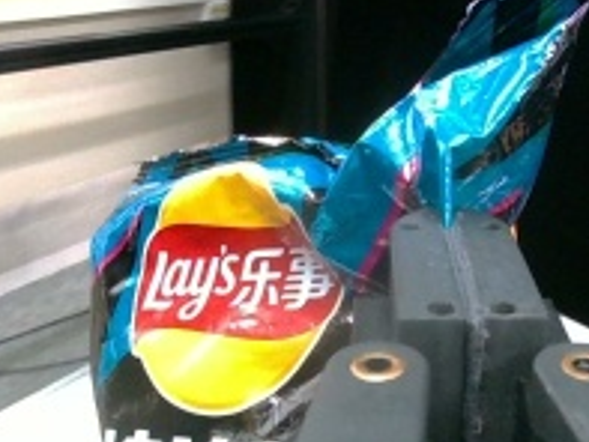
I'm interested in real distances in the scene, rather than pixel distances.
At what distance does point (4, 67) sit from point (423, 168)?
3.637ft

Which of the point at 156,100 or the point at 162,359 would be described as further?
the point at 156,100

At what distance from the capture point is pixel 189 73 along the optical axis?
197.2 cm

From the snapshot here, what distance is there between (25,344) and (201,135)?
825mm

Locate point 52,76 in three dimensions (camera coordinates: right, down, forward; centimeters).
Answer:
(-57.3, -34.8, 164.5)

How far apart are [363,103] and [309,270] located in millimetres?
1613

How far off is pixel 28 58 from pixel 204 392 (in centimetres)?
111.5

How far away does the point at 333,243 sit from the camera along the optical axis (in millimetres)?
143

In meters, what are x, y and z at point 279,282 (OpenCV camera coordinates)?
(-0.003, 0.013, 0.144)

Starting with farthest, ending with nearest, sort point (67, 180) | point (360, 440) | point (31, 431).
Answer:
point (67, 180)
point (31, 431)
point (360, 440)

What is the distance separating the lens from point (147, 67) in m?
1.850

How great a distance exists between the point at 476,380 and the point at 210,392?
2.62 inches

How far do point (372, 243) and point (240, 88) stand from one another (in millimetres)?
1425

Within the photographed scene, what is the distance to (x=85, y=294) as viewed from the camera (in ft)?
5.939

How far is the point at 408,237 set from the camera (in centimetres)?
11.0

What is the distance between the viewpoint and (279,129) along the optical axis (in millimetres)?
1673

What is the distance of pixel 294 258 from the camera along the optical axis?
0.146 metres

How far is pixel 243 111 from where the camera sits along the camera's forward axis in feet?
5.116

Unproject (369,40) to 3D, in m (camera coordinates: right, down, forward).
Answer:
(0.193, -0.462, 1.648)

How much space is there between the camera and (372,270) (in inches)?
5.37

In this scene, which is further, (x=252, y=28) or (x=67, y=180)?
(x=67, y=180)

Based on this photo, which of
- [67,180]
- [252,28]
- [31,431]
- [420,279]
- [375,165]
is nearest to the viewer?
[420,279]

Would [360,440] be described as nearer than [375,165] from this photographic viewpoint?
Yes
